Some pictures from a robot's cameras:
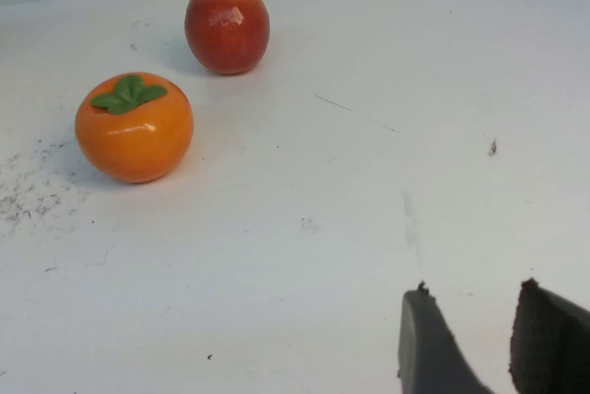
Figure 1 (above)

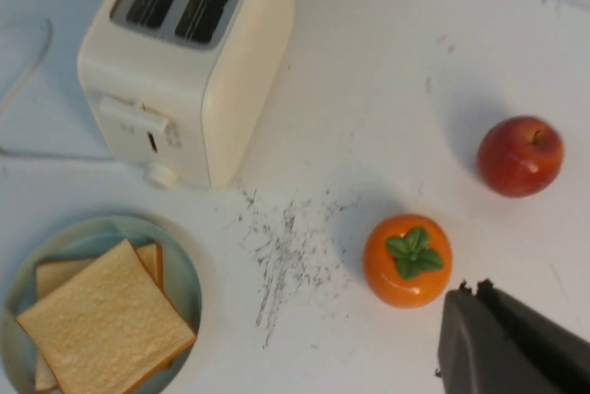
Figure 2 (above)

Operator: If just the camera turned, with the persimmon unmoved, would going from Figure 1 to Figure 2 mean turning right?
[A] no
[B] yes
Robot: [A]
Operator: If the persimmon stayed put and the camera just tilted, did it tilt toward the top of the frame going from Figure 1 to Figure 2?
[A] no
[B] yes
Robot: [B]
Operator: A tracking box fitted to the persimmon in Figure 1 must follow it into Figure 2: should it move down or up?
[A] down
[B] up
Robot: [A]
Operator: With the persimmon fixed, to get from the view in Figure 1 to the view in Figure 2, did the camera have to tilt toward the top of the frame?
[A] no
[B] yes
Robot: [B]
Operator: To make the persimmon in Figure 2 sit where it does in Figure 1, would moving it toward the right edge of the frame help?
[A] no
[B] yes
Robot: [A]
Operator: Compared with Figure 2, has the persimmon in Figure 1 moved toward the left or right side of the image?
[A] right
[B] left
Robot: [B]
